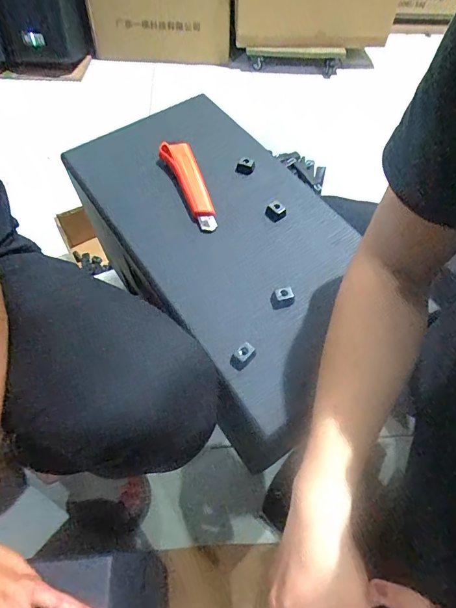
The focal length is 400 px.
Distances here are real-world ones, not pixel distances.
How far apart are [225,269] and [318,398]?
0.195 m

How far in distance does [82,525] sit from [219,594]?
0.238 metres

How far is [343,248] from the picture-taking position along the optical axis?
47.6 cm

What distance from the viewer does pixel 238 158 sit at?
53.8 centimetres

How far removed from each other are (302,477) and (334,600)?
8.9 cm

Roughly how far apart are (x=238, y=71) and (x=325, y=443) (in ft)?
5.798

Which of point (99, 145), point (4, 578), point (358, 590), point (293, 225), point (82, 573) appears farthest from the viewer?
point (99, 145)

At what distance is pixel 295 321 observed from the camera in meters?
0.432

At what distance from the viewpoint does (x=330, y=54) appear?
5.399ft

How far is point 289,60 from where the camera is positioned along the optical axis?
1.703 meters

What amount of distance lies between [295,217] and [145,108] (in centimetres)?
207.9

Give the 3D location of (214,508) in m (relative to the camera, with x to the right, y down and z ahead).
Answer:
(-0.024, 0.345, 0.679)

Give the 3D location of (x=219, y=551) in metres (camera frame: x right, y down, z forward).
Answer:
(-0.014, 0.394, 0.640)

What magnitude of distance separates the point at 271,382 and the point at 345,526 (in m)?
0.138

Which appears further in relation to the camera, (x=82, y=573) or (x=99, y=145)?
(x=99, y=145)

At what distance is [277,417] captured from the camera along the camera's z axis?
0.382 m

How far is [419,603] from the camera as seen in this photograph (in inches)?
15.77

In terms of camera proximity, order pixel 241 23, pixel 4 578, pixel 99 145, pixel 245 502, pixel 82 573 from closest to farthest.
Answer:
pixel 4 578 < pixel 82 573 < pixel 99 145 < pixel 245 502 < pixel 241 23

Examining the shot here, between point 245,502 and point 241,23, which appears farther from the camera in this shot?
point 241,23

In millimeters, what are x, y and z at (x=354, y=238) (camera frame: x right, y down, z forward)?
(151, -77, 476)

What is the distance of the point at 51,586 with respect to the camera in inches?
14.66

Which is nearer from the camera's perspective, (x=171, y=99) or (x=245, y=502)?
(x=245, y=502)

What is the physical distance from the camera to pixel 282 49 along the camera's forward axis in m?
1.749
